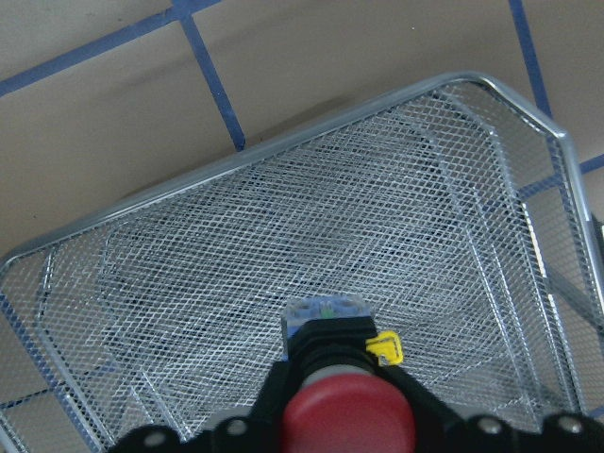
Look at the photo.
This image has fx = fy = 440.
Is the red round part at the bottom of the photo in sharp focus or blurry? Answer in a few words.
Blurry and out of focus
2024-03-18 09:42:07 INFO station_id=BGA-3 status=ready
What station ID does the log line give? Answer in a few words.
BGA-3
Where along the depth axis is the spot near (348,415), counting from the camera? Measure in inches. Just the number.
4.9
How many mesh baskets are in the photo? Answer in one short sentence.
There is one mesh basket.
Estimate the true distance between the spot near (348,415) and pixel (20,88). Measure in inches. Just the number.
13.7
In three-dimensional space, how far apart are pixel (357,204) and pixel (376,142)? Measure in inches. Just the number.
2.0
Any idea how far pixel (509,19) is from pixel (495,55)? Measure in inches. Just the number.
1.1
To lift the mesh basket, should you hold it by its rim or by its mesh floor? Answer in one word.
Rim
